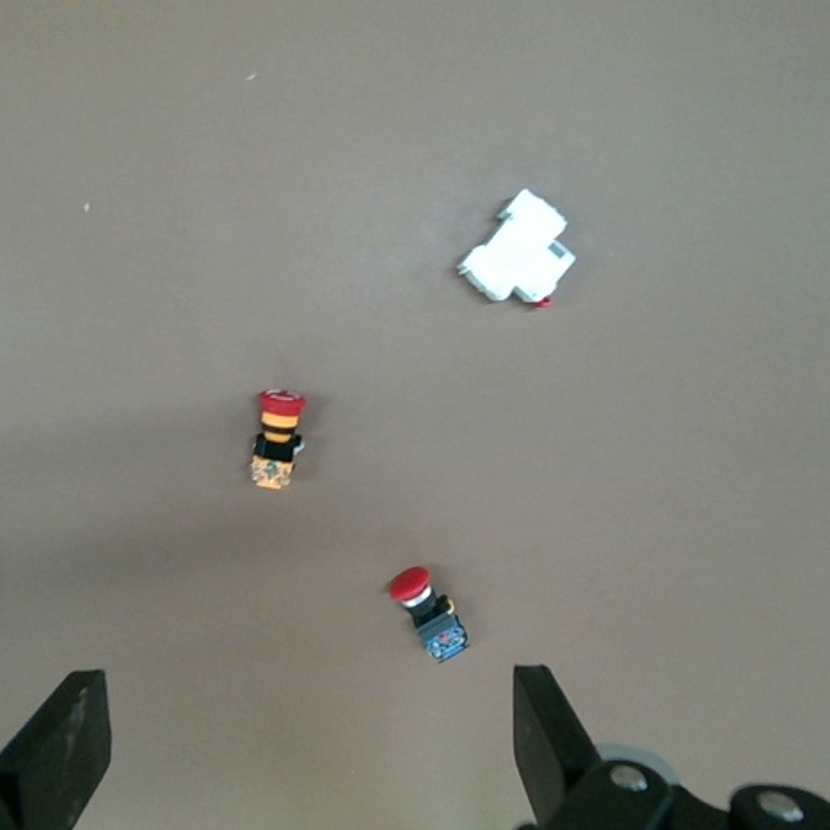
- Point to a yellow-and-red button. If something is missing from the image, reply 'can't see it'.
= (276,439)
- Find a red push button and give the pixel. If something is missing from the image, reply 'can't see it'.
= (429,612)
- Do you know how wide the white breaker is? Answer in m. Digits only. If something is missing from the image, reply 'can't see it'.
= 0.083
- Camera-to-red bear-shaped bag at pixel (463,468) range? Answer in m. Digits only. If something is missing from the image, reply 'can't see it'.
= can't see it
